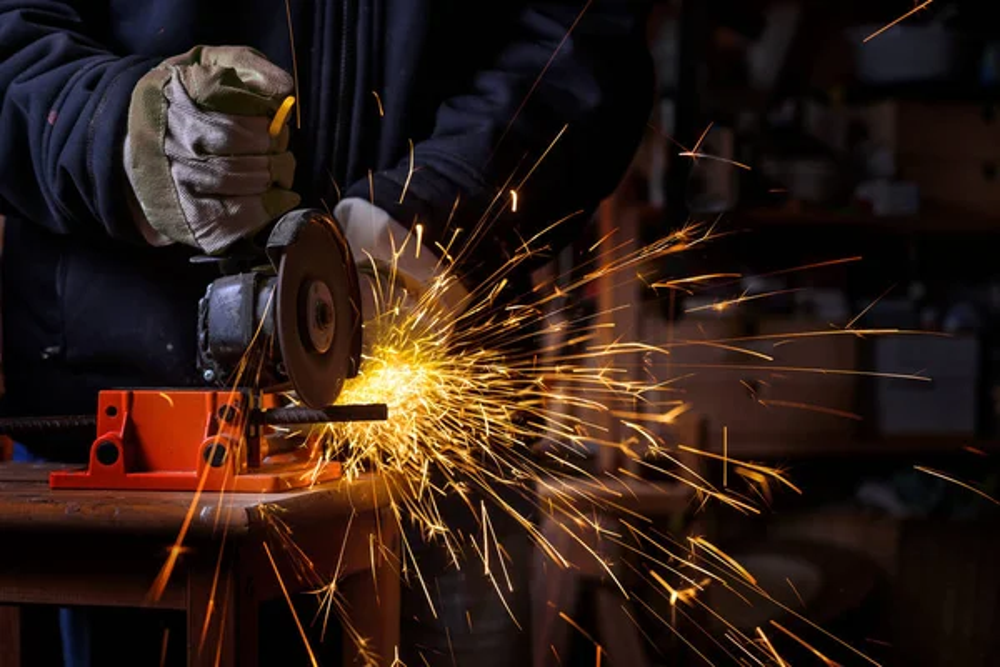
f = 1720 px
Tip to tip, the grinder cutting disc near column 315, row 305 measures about 11.8 cm.
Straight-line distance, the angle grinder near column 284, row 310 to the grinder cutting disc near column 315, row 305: 4.5 cm.
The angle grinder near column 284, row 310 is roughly 11.2 cm across.
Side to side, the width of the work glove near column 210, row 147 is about 12.7 cm.
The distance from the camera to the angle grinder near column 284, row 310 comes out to 98.8 cm.
